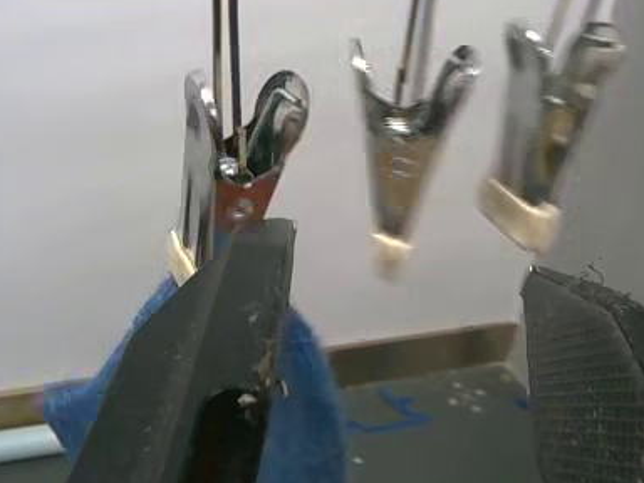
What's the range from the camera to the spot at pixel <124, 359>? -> 7.3 centimeters from the camera.
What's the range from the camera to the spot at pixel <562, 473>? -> 8.1 centimeters from the camera.
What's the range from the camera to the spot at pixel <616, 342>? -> 7.6 centimeters from the camera.
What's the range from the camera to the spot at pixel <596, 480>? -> 7.4 centimeters from the camera.
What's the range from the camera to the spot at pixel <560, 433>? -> 8.4 centimeters from the camera.
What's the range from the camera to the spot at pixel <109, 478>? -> 6.2 centimeters from the camera.
